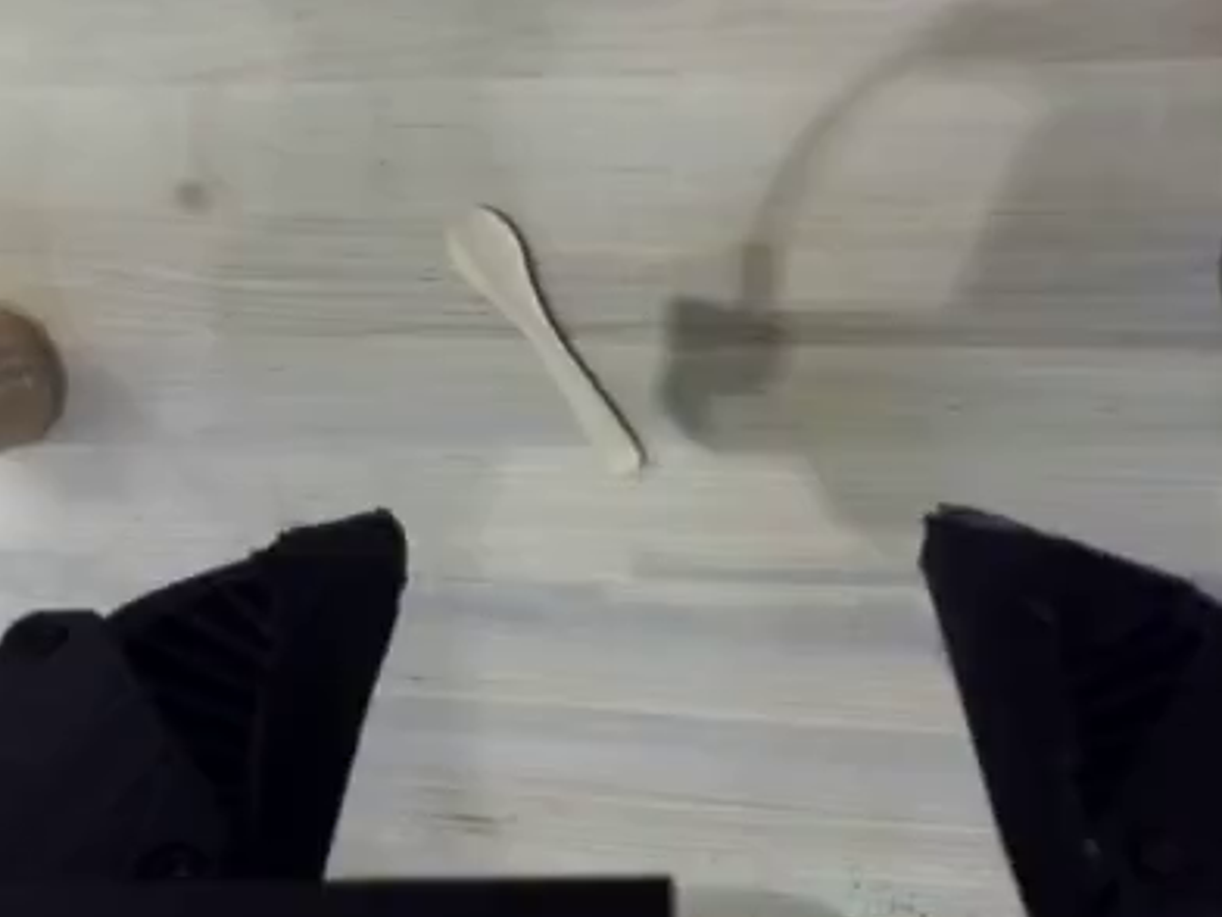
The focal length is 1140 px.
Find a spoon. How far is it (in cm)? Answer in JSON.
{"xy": [487, 244], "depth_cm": 40.6}
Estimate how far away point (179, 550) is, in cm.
46.2
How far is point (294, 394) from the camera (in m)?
0.437
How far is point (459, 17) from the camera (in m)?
0.392
